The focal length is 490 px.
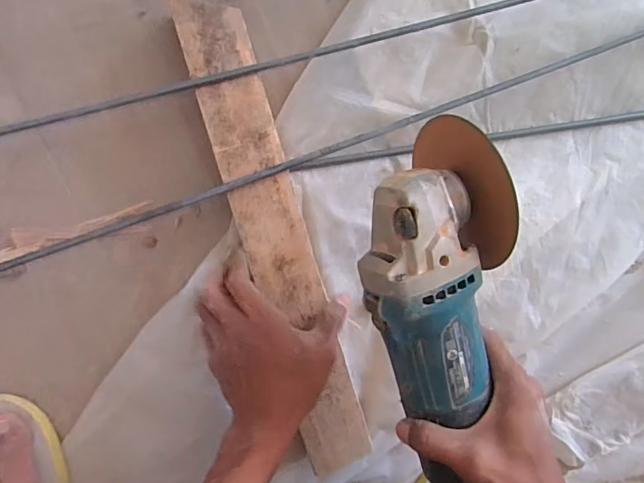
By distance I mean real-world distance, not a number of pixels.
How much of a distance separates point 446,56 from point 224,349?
1.052ft

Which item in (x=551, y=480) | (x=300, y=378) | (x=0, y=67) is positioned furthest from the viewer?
(x=0, y=67)

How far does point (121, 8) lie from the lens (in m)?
0.449

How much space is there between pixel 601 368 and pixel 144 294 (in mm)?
448

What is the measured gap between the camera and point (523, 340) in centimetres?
45.5

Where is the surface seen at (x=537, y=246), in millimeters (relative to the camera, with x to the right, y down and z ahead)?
(205, 5, 443)

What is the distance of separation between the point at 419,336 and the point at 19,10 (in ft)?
1.399

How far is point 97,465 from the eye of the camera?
0.451 m

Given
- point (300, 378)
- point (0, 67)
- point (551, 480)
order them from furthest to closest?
point (0, 67) → point (300, 378) → point (551, 480)

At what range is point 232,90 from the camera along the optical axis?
0.417 m

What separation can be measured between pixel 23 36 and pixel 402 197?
0.366 m

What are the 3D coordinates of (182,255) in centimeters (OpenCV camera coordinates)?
(-12.2, 1.3, 45.6)

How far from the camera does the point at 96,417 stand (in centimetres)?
44.7

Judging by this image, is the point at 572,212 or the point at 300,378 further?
the point at 572,212

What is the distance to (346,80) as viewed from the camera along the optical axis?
44.1 cm

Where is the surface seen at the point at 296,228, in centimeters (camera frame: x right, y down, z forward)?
(-2.0, -1.1, 41.8)

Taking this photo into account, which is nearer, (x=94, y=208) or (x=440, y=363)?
(x=440, y=363)

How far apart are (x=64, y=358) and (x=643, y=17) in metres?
0.621

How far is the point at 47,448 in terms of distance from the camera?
17.32 inches

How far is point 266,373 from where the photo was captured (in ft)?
1.187

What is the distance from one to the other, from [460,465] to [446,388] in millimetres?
44

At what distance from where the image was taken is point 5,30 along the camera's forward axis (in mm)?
441

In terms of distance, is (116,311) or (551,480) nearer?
(551,480)
